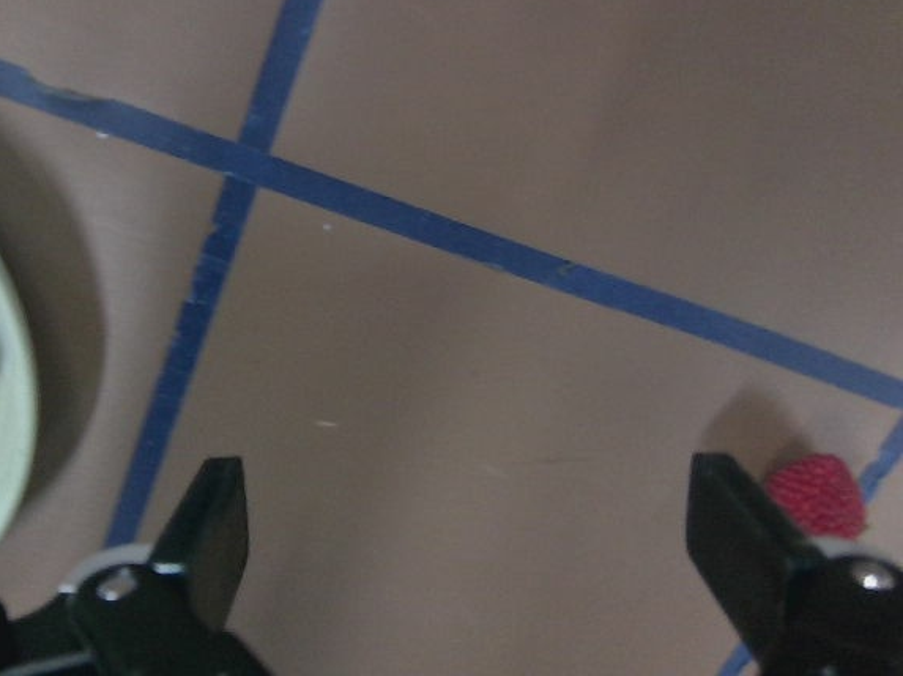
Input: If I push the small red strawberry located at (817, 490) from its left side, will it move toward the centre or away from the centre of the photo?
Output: away from the centre
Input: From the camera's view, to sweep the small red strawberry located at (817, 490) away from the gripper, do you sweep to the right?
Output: yes
